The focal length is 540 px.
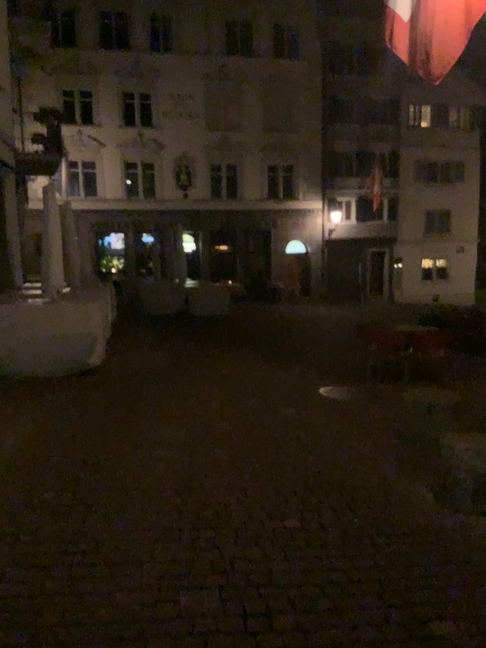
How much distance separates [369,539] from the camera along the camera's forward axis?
9.77 ft

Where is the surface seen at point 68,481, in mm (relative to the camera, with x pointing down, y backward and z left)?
(1087, -3600, 1150)

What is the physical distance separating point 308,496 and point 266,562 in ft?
2.88

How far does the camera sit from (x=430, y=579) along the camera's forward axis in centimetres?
260

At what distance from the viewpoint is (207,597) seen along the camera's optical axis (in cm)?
241

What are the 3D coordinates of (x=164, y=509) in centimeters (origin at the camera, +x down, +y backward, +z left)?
(115, -325, 46)

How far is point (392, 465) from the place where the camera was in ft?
13.5

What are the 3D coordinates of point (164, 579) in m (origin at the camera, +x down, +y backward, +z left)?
(1.22, -2.53, 0.36)

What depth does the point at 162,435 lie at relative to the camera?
461 centimetres

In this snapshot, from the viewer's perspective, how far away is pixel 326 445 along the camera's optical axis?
4.53 metres

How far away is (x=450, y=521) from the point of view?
10.4 ft

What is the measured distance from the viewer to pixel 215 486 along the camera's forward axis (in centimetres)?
362

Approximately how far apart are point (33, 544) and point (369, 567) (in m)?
1.72

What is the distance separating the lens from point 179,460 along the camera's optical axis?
159 inches
